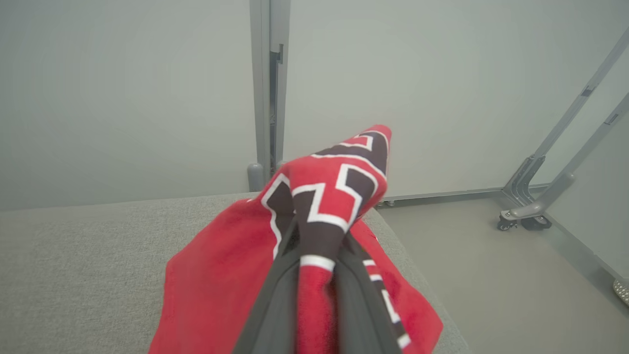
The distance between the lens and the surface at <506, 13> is 486 millimetres.
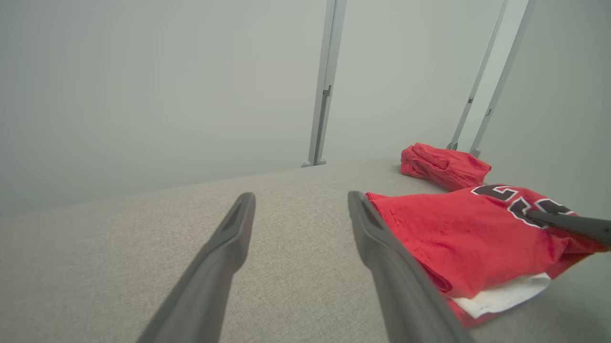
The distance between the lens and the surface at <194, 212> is 303 millimetres.
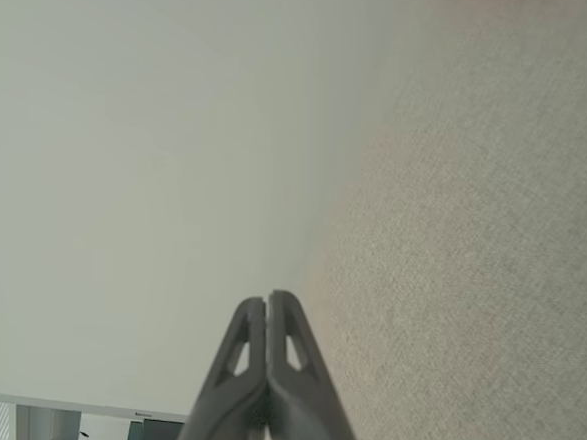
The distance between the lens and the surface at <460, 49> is 284 millimetres.
